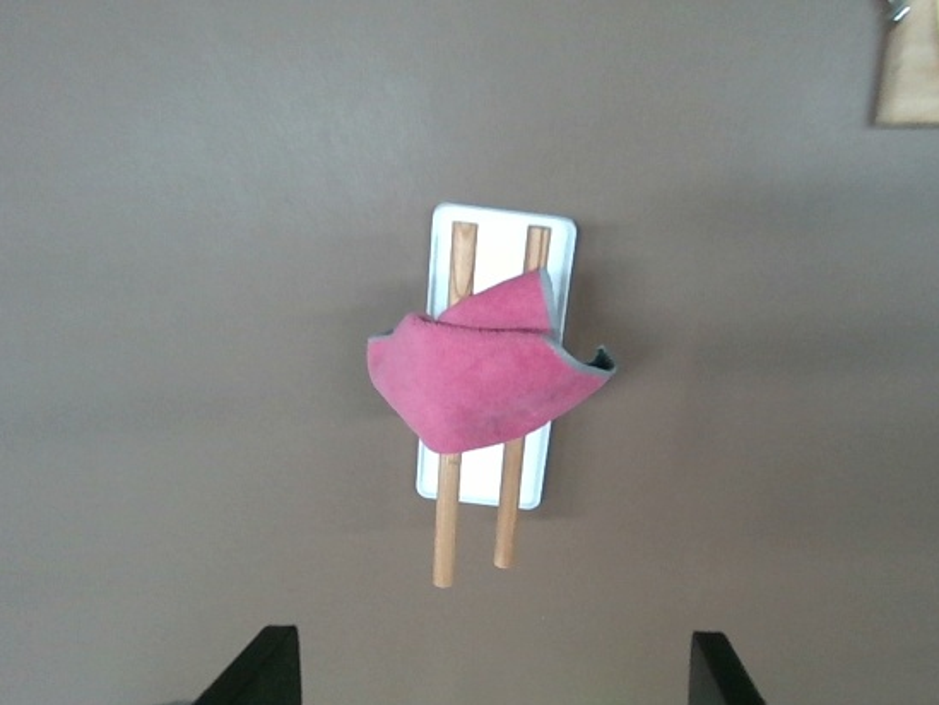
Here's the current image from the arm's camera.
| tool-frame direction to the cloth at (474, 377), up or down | up |
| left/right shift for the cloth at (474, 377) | left by 1.1 inches |
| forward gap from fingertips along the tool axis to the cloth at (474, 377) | 9.0 inches |
